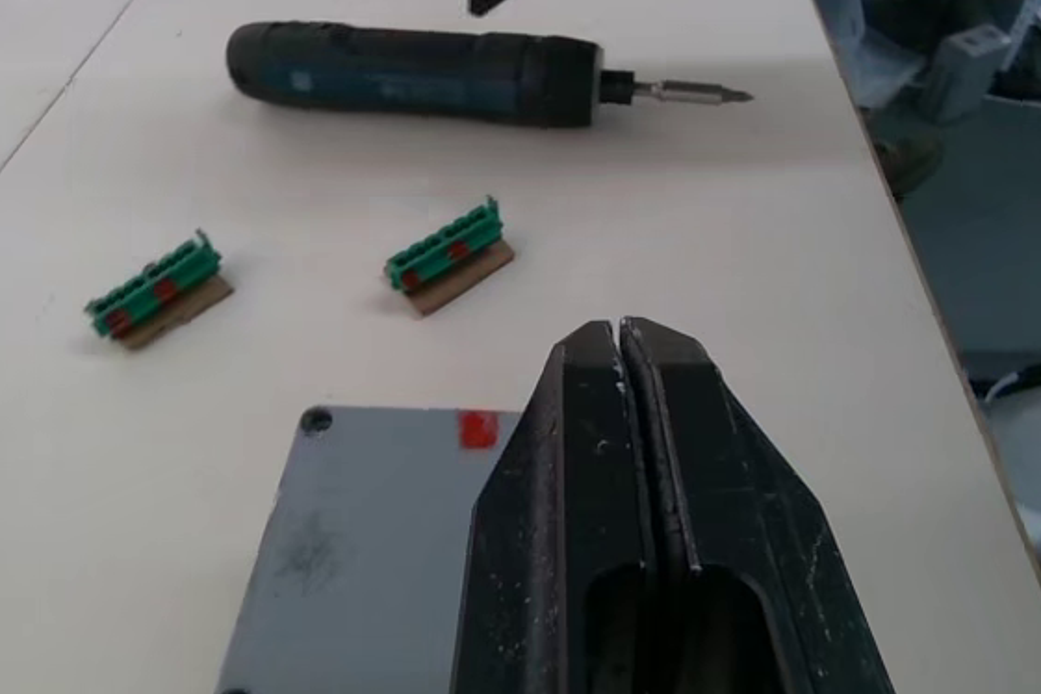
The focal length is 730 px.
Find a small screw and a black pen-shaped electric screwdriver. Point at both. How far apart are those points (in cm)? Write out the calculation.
Small screw: pixel (318, 420), depth: about 17.3 cm
Black pen-shaped electric screwdriver: pixel (524, 80), depth: about 30.3 cm
Gap across the image: about 12.5 cm
Depth gap = 30.3 - 17.3 = 13.0 cm
Total distance = sqrt(gap across the image^2 + depth gap^2) = sqrt(12.5^2 + 13.0^2) = 18.0 cm
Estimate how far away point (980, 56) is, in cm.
120.3
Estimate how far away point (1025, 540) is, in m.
0.205
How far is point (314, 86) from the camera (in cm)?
31.4
